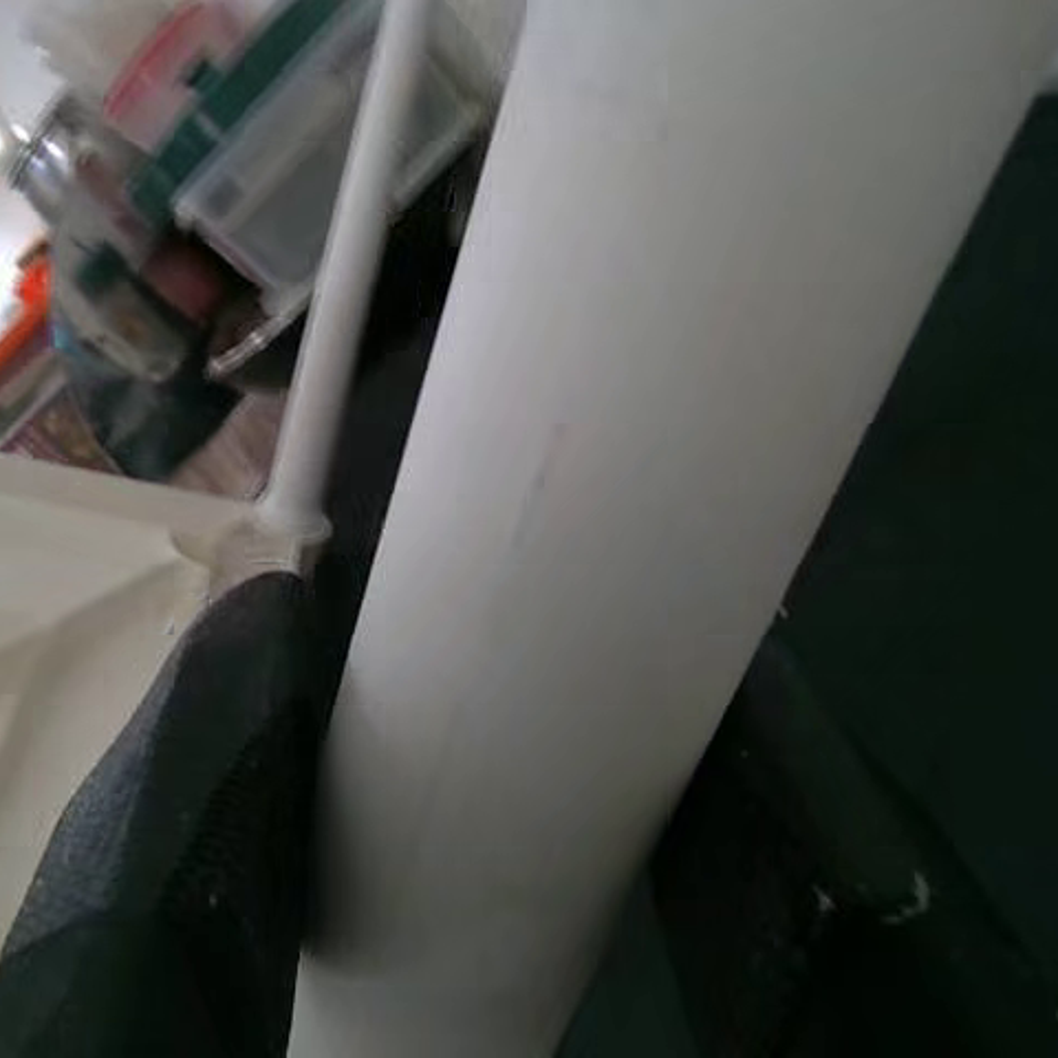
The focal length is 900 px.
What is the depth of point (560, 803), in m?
0.07
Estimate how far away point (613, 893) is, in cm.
7.5
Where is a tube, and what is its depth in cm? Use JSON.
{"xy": [629, 505], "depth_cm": 5.9}
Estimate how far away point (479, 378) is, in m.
0.06
